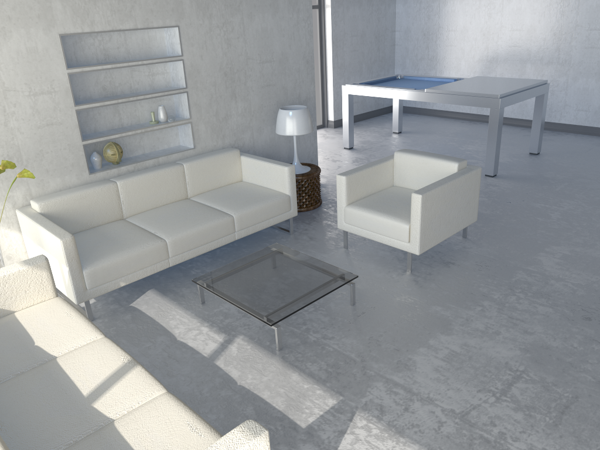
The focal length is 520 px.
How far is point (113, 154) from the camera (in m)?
4.02
